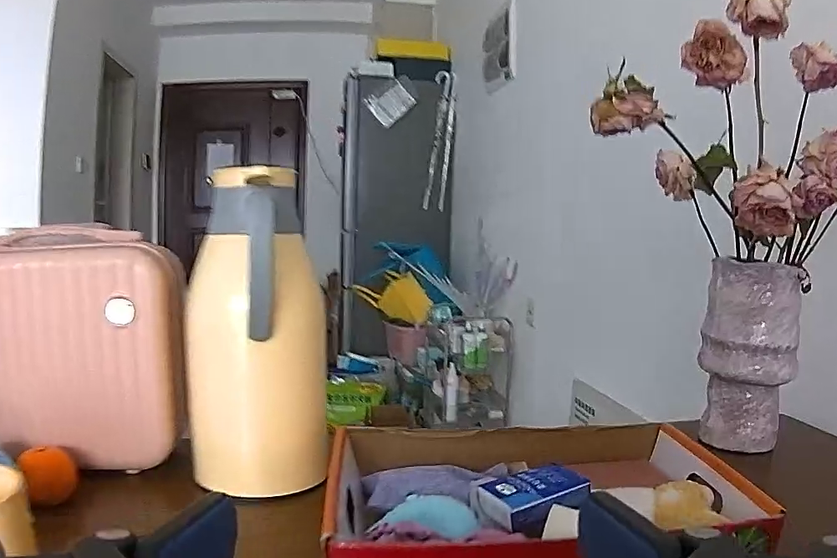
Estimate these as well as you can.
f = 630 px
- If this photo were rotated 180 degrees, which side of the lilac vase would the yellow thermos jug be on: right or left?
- Right
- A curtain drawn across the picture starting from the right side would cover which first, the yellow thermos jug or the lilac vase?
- The lilac vase
